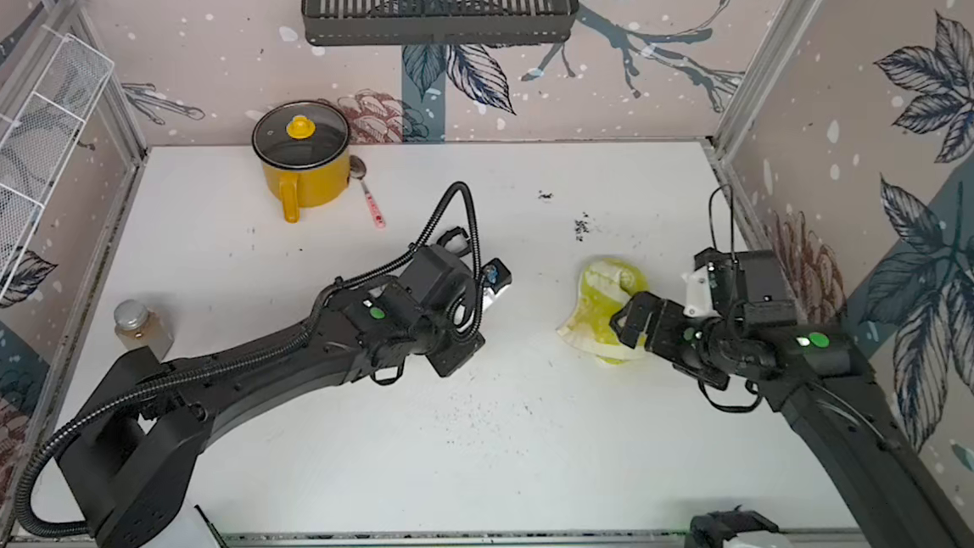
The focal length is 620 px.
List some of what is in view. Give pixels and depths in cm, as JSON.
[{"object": "yellow pot with lid", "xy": [300, 145], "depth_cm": 108.7}, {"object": "pink handled spoon", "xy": [357, 167], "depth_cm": 118.7}]
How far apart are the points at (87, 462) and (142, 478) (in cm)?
5.7
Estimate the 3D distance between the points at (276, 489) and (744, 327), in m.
0.626
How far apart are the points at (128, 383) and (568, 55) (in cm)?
93.6
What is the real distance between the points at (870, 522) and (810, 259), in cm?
64.9
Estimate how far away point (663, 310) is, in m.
0.705
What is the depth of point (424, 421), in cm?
88.7
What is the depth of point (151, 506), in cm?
43.7
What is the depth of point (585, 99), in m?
1.203
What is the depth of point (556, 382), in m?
0.926
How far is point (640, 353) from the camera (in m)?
0.892
